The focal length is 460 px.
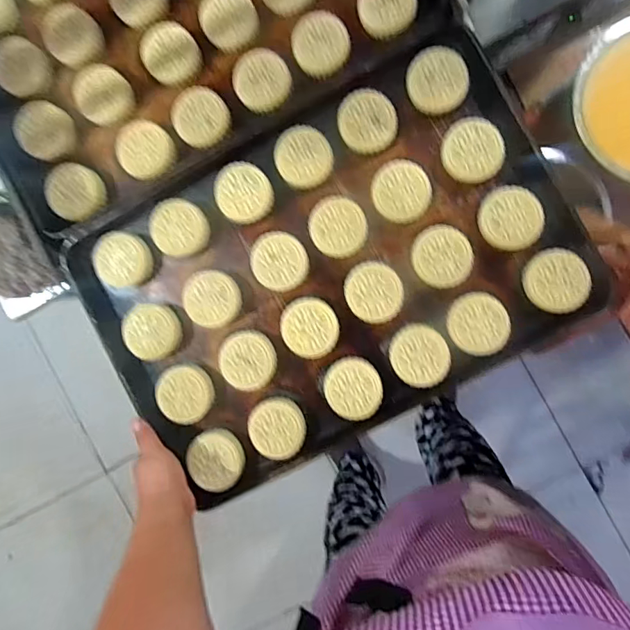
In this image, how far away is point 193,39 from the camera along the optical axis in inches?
22.64

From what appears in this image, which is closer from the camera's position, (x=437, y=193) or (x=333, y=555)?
(x=437, y=193)

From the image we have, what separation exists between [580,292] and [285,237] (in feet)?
1.18

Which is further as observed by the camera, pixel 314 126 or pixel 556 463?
pixel 556 463

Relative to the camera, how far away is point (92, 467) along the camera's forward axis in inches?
61.20

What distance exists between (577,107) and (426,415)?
2.679ft

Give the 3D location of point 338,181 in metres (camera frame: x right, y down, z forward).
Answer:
(0.032, -0.175, 0.574)

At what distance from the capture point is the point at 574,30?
674 millimetres

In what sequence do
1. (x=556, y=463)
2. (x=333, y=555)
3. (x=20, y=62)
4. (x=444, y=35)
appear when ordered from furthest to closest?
(x=556, y=463)
(x=333, y=555)
(x=20, y=62)
(x=444, y=35)

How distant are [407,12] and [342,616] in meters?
0.76

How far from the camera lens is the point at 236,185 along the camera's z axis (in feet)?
1.88

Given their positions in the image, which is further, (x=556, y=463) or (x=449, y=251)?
(x=556, y=463)

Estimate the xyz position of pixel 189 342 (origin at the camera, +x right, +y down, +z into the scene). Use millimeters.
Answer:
(-165, 31, 632)

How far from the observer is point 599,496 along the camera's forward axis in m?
1.27

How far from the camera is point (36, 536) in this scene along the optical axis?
1515mm

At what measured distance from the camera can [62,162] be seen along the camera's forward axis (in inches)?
24.25

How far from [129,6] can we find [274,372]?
1.694ft

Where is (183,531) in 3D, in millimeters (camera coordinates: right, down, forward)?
(-137, 224, 523)

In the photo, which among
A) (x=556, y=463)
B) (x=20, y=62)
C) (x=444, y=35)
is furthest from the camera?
(x=556, y=463)

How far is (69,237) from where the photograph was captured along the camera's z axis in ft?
1.98

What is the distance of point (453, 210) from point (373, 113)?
156 mm

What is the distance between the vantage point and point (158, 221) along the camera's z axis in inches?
23.39

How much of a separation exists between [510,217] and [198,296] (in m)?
0.40
